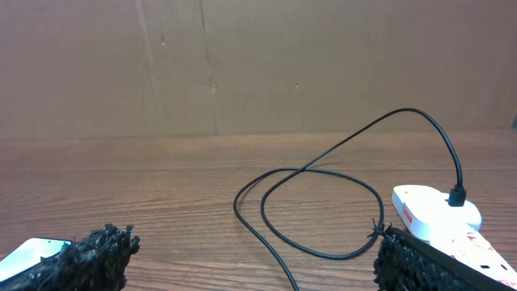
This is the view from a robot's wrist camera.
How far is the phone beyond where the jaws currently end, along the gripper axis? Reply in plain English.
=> Along the gripper's pointing direction, the phone lies ahead of the fingertips by 7.0 in.
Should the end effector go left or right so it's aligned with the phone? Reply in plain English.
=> In this image, the phone sits on the gripper's left.
